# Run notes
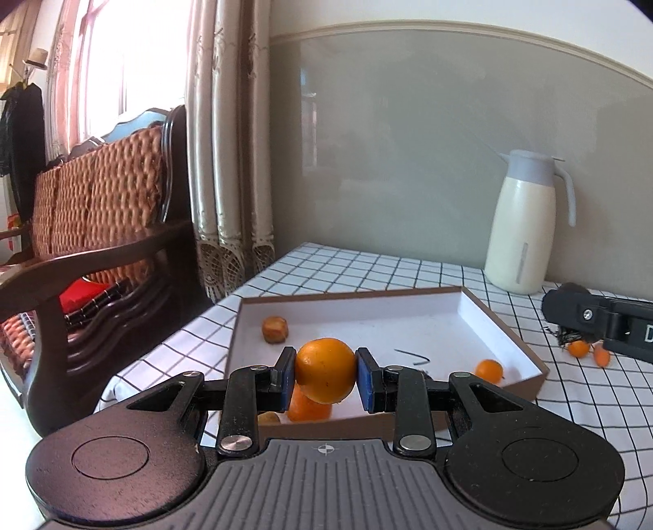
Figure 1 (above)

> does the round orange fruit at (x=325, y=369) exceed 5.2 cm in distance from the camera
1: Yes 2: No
1
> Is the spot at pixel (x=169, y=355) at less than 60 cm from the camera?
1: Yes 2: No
1
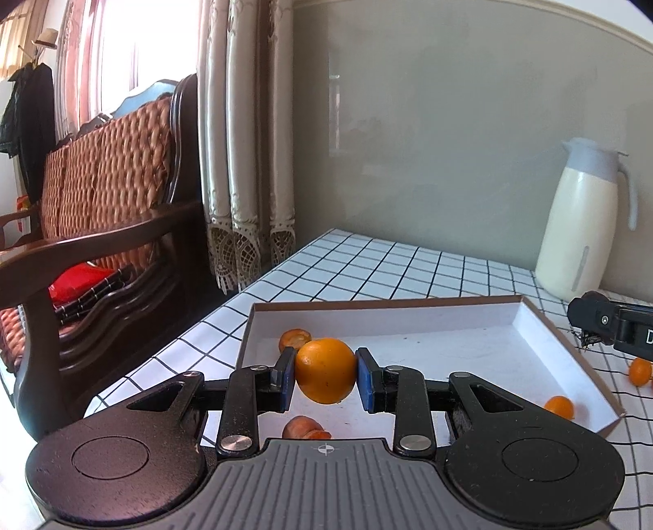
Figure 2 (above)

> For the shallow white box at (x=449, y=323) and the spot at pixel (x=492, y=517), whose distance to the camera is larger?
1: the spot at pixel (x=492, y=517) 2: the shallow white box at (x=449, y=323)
2
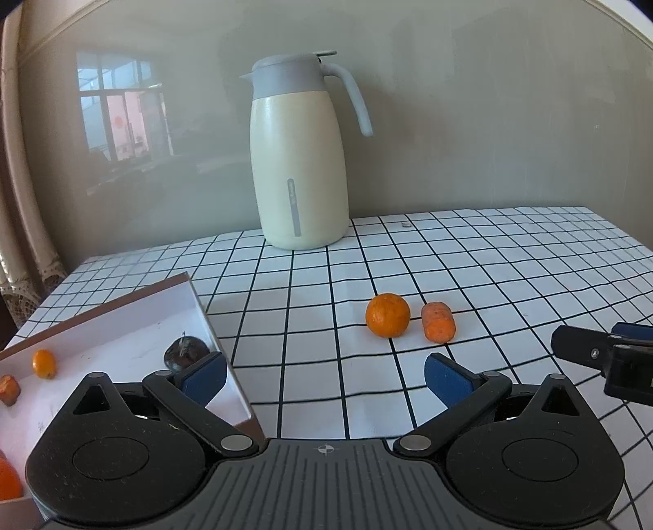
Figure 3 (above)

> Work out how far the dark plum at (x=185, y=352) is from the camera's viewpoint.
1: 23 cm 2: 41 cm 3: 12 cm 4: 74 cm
1
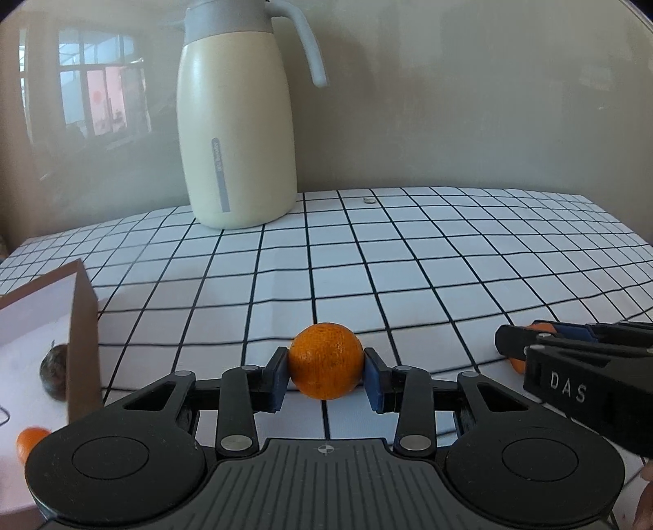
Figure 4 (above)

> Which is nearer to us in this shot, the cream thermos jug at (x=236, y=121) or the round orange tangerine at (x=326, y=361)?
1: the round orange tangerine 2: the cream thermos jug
1
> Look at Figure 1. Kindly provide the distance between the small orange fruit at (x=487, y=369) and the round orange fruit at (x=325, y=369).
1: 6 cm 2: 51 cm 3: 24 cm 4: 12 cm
3
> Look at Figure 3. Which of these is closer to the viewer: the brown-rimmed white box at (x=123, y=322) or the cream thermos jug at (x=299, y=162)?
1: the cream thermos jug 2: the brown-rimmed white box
2
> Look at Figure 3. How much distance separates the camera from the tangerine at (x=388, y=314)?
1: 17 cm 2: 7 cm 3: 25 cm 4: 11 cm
3
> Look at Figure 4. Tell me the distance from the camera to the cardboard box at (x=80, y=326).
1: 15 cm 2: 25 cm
1
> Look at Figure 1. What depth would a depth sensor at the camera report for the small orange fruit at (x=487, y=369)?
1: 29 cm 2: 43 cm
1
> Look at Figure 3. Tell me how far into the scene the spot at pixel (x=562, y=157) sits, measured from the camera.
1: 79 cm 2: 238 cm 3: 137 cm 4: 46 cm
4
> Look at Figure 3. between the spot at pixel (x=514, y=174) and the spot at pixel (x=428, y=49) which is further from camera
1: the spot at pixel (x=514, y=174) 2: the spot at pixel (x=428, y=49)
1
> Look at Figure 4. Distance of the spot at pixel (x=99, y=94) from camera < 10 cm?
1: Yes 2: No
2
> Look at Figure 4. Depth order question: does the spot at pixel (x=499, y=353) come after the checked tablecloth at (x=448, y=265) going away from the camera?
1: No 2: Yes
1
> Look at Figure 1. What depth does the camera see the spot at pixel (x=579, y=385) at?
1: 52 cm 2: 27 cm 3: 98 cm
2
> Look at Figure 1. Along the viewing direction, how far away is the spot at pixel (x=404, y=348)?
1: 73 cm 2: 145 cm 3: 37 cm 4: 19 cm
3
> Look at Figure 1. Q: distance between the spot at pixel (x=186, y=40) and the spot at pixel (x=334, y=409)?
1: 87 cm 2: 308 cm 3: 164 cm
1
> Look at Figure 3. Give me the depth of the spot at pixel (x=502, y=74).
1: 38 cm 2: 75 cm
1
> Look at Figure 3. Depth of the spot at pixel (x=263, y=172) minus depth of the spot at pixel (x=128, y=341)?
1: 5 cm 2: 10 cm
2
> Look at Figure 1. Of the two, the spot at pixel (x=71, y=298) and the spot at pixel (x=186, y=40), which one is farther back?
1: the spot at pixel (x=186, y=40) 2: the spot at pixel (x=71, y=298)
2
